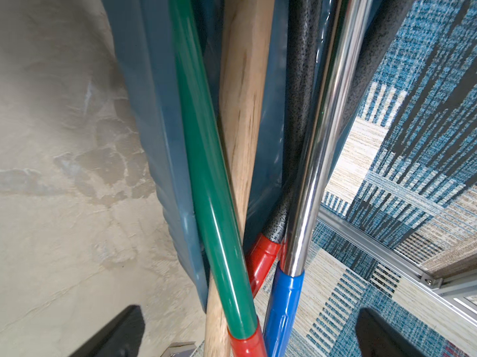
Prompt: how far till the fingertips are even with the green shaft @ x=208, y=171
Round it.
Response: Something like 4 centimeters.

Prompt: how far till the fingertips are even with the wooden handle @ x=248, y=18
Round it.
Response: Something like 8 centimeters.

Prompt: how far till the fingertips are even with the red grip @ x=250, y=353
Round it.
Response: Something like 3 centimeters.

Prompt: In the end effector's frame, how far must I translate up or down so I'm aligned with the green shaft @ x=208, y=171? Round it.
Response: Shift 5 centimeters up.

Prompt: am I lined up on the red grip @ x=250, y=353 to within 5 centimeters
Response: no

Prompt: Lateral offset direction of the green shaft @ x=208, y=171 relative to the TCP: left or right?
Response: Hmm, left.

